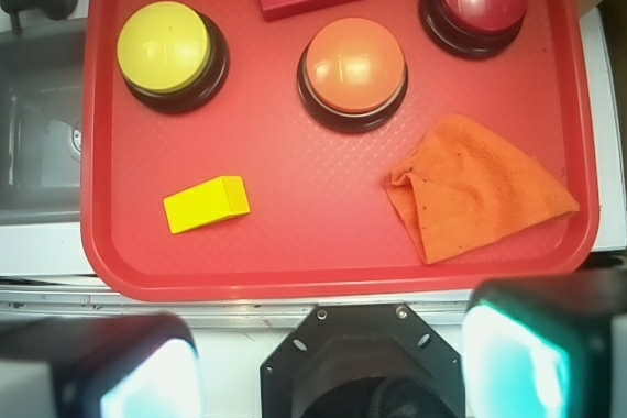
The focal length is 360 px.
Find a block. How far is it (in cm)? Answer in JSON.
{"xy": [205, 204], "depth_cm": 26.9}
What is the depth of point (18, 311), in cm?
28.0
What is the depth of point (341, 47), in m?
0.26
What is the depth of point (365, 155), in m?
0.29
